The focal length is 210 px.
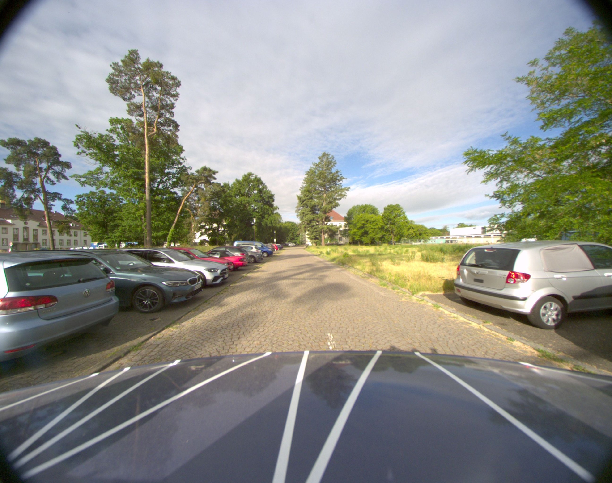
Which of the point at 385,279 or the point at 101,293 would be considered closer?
the point at 101,293

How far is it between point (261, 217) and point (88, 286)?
237 ft

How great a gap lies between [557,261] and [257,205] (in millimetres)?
71970

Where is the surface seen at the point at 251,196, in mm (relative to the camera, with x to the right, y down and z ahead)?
(-20123, -17177, 77887)

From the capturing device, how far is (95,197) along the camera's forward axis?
57614 millimetres

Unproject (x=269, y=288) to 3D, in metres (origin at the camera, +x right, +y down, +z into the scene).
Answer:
(-1.41, 1.69, 8.15)

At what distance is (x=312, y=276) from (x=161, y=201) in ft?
157

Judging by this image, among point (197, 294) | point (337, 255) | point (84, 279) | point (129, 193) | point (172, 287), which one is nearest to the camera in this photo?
point (84, 279)

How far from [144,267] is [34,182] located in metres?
57.5

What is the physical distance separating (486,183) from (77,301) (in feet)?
35.3

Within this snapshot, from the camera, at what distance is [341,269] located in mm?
13528

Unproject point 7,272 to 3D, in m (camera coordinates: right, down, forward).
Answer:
(-3.81, 0.36, 2.73)

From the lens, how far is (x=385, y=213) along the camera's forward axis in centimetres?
5593

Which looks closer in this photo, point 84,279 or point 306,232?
point 84,279

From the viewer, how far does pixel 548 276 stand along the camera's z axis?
12.1 ft

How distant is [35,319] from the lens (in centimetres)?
260

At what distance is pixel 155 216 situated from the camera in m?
44.2

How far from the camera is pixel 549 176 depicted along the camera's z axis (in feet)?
24.1

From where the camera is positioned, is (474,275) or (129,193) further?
(129,193)

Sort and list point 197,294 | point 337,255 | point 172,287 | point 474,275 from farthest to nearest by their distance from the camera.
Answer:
point 337,255 → point 197,294 → point 172,287 → point 474,275

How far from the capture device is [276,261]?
19.9m

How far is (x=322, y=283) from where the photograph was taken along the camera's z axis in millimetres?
8561

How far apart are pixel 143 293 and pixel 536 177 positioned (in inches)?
479
